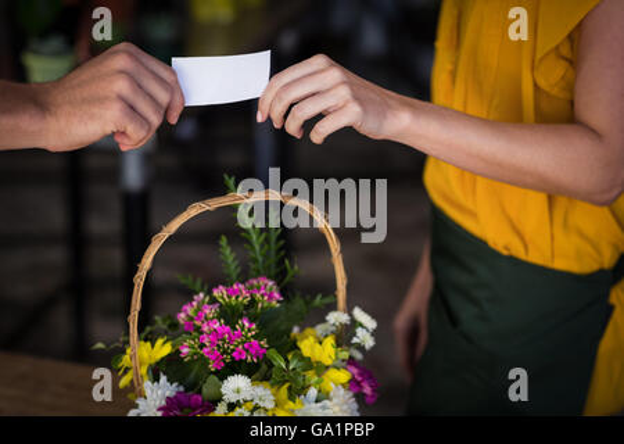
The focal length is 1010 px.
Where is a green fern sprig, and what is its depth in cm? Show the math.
Position in the image: (229, 261)
Edges: (222, 235), (235, 280)
Size in pixels = √((235 - 222)² + (280 - 235)²) = 47 px
Actual size ≈ 5.2 cm
Depth = focal length · actual size / size in pixels = 1010 · 5.2 / 47 = 111.7 cm
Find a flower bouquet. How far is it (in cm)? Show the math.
Position in the image: (248, 336)
Edges: (121, 344), (373, 330)
Size in pixels = √((373 - 121)² + (344 - 330)²) = 252 px
Actual size ≈ 25.7 cm
Depth = focal length · actual size / size in pixels = 1010 · 25.7 / 252 = 103.0 cm
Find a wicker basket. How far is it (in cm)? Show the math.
Position in the image: (211, 207)
Edges: (133, 296), (325, 215)
Size in pixels = √((325 - 133)² + (296 - 215)²) = 208 px
Actual size ≈ 20.1 cm
Depth = focal length · actual size / size in pixels = 1010 · 20.1 / 208 = 97.6 cm
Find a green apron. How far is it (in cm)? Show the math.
Position in the image: (505, 332)
Edges: (430, 315), (596, 348)
Size in pixels = √((596 - 430)² + (348 - 315)²) = 169 px
Actual size ≈ 21.3 cm
Depth = focal length · actual size / size in pixels = 1010 · 21.3 / 169 = 127.3 cm
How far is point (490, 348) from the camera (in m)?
1.266
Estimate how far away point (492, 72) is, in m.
1.178
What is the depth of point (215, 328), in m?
1.004
